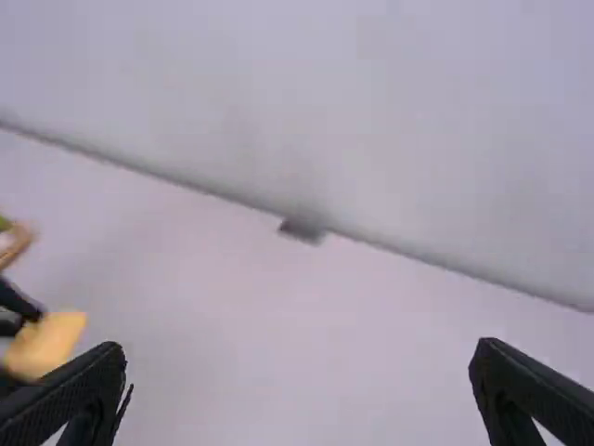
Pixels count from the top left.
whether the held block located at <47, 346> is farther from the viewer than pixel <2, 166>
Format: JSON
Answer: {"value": false}
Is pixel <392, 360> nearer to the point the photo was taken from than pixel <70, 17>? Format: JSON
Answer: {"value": true}
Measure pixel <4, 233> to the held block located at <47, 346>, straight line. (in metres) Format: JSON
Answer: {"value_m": 0.441}
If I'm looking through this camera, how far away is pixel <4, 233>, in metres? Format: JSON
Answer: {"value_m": 0.513}
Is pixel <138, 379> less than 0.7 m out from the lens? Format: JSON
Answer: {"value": true}
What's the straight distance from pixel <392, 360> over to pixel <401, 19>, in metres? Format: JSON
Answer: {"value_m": 0.345}
